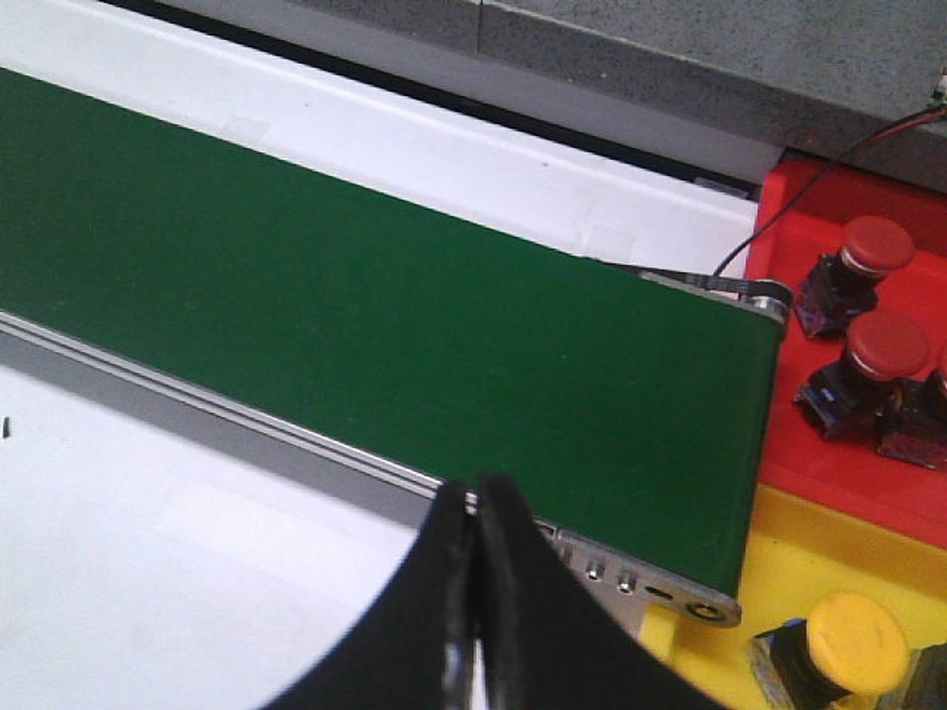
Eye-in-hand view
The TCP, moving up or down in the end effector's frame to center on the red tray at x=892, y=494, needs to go 15 cm down.
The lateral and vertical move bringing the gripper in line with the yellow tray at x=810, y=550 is 17 cm right and 16 cm down.
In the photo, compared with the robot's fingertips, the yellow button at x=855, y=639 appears lower.
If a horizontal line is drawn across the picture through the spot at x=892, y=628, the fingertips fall above it.
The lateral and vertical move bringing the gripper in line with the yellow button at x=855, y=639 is 14 cm right and 14 cm down.
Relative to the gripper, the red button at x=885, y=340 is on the right.
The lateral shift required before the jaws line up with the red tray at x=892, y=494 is 22 cm right.
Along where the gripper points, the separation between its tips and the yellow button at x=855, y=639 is 13 cm.
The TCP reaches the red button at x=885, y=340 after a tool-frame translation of 20 cm right, 6 cm down and 24 cm forward.
